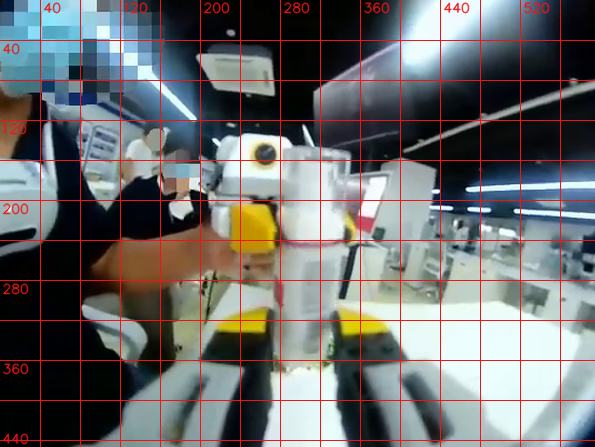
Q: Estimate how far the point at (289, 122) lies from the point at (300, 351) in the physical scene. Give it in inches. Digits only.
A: 178.0
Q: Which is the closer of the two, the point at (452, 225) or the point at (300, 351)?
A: point at (300, 351)
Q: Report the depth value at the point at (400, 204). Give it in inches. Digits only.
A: 170.2
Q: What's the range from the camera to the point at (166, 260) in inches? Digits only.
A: 10.6
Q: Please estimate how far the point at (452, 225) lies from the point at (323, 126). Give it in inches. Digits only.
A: 203.9
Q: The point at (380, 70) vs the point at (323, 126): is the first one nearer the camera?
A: Yep.
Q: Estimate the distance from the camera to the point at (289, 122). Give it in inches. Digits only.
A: 162.6
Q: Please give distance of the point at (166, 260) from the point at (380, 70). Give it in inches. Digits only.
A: 32.5
